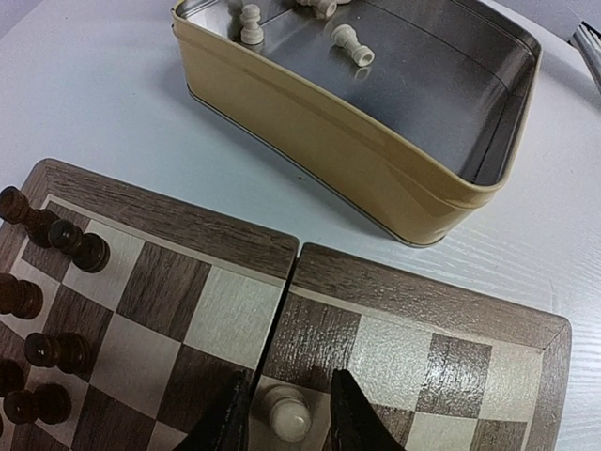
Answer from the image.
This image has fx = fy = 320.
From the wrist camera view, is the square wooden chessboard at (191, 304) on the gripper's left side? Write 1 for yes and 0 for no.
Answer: 1
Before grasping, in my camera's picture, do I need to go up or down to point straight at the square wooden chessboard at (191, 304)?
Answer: Up.
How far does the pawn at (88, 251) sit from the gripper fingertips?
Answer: 86 mm.
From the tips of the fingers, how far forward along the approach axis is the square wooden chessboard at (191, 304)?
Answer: 23 mm.
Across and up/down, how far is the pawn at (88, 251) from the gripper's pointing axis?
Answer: 75 mm to the left, 33 mm up.
